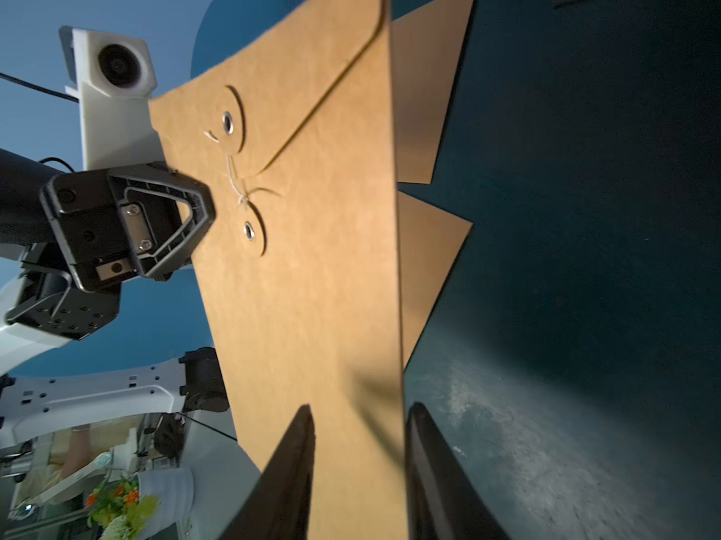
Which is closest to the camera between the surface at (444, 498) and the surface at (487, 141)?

The surface at (444, 498).

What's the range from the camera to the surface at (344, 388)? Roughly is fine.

0.13 m.

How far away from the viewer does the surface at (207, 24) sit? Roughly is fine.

0.61 m.

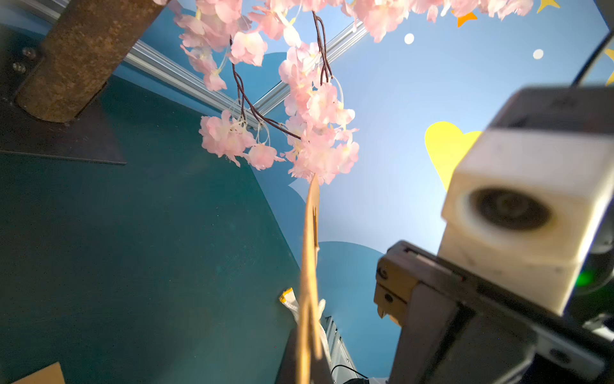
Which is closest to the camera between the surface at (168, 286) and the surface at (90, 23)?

The surface at (90, 23).

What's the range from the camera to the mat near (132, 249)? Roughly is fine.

0.29 m.

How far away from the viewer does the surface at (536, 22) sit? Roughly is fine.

0.52 m.

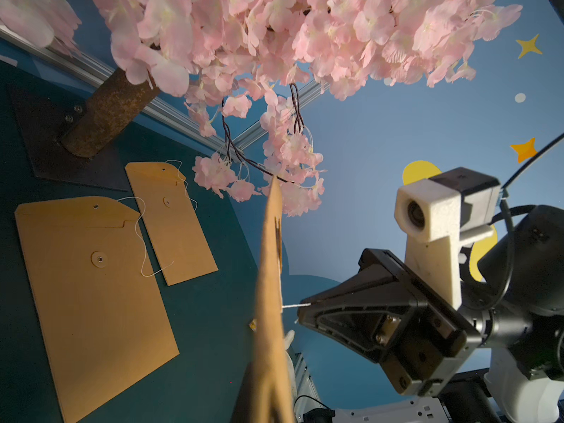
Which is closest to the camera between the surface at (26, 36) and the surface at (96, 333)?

The surface at (26, 36).

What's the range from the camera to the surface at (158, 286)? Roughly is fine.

0.38 m.

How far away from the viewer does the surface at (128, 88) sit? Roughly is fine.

0.30 m.

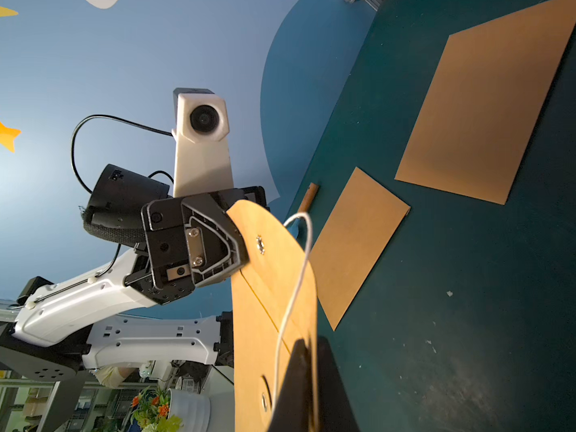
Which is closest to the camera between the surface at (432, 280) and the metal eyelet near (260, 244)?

The metal eyelet near (260, 244).

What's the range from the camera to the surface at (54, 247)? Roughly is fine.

0.69 m.

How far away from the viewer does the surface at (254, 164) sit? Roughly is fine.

0.75 m.

